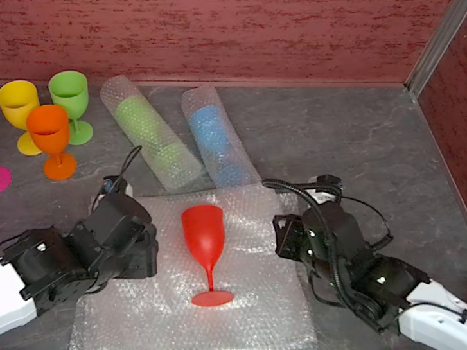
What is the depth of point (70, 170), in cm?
106.9
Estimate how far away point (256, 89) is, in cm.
123.0
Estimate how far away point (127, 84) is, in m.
1.12
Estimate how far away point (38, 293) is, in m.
0.48
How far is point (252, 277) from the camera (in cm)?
87.6
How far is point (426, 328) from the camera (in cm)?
53.7
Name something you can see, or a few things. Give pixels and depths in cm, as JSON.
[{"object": "yellow glass in bubble wrap", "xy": [16, 99], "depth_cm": 101.4}, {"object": "bright green wine glass", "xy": [69, 88], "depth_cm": 103.9}]
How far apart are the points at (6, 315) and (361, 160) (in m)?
0.88
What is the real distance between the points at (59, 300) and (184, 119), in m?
0.67
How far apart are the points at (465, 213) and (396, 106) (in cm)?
29.9
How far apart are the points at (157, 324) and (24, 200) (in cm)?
39.9
